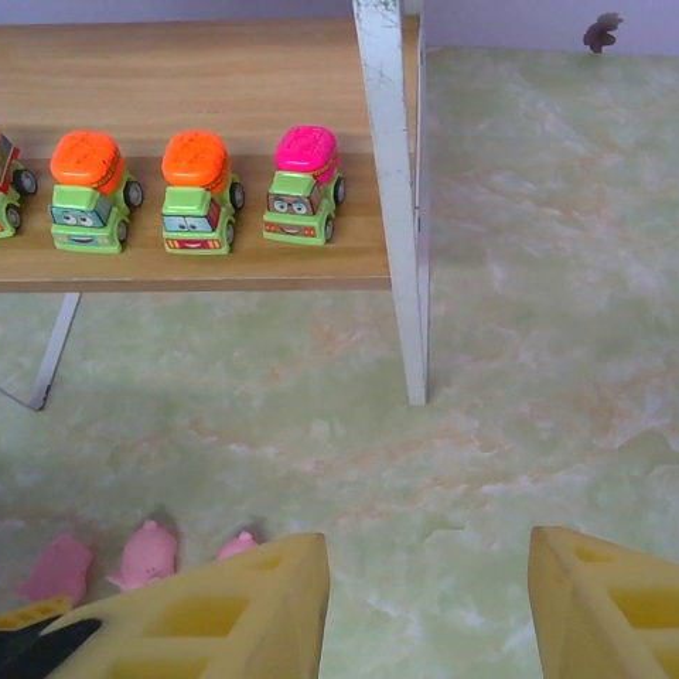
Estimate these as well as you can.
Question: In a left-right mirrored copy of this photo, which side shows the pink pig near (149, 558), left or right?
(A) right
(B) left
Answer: A

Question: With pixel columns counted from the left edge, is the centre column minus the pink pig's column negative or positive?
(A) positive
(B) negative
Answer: A

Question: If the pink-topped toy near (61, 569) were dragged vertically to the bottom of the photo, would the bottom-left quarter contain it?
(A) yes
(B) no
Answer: A

